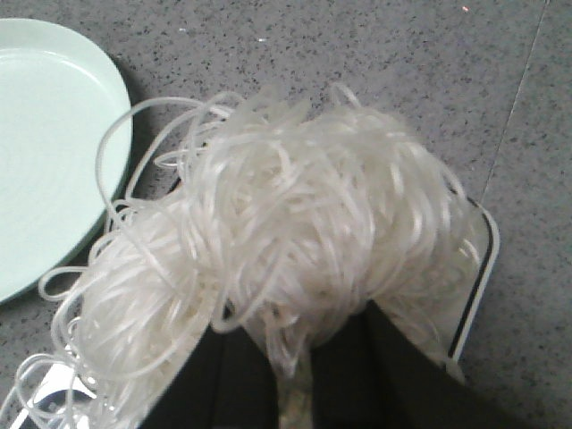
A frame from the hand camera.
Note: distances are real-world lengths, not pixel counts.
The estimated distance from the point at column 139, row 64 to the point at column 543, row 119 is 242 mm.
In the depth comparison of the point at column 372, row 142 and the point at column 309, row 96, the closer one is the point at column 372, row 142.
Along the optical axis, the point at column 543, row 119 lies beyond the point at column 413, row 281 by 128 mm.
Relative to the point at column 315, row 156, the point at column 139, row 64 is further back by 165 mm.
